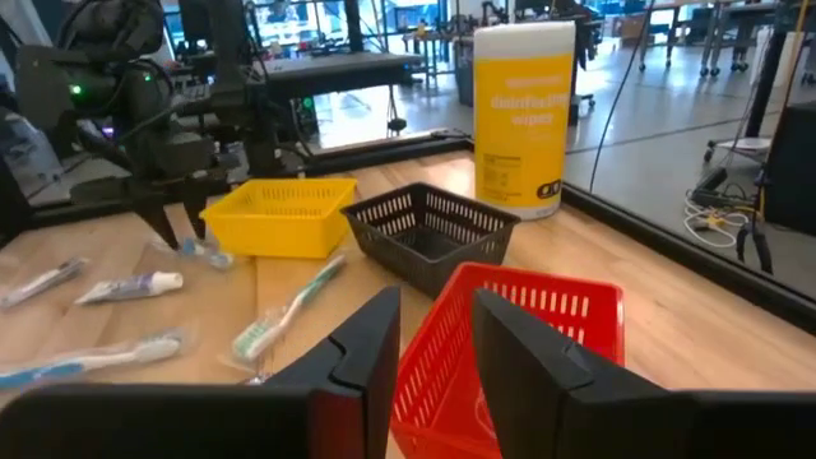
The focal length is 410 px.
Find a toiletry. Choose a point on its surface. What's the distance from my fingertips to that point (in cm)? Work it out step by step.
Where the fingertips would meet: pixel (445, 303), depth ≈ 10.9 cm
Toiletry: pixel (145, 286), depth ≈ 41.5 cm
Ahead = object depth - fingertip depth = 41.5 - 10.9 = 30.6 cm
Right of the fingertips ≈ -27.2 cm
Down from the fingertips ≈ 3.5 cm
Total distance = √(ahead² + right² + down²) = √(30.6² + (-27.2)² + 3.5²) = 41.1 cm
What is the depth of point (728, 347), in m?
0.295
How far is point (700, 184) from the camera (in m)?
2.521
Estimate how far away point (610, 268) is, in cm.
39.5
